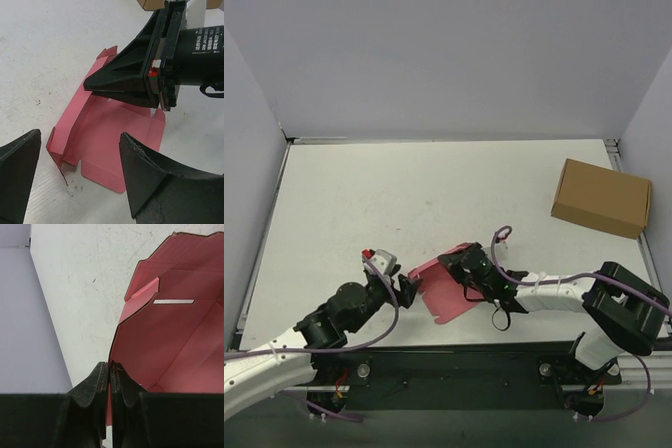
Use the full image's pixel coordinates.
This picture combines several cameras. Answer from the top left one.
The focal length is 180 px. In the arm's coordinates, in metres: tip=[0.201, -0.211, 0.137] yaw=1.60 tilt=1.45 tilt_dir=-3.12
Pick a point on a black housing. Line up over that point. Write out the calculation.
Black housing: pixel (205, 44)
Going straight down, the gripper lands at: (70, 173)
Gap right in the picture ~ 0.103 m
Gap up in the picture ~ 0.072 m
Picture right, in the arm's axes = (cos(yaw), sin(yaw)) = (cos(1.60), sin(1.60)) = (-0.029, 1.000)
Picture up, in the arm's axes = (-sin(yaw), cos(yaw)) = (-1.000, -0.029)
Move = gap right * picture right + gap up * picture up = 0.103 * (-0.029, 1.000) + 0.072 * (-1.000, -0.029) = (-0.075, 0.101) m
Target = tip + move = (0.201, -0.211) + (-0.075, 0.101) = (0.126, -0.110) m
Length of the move = sqrt((-0.075)**2 + 0.101**2) = 0.126 m
Lined up to begin with (within 0.02 m)? 0.126 >= 0.02, so no
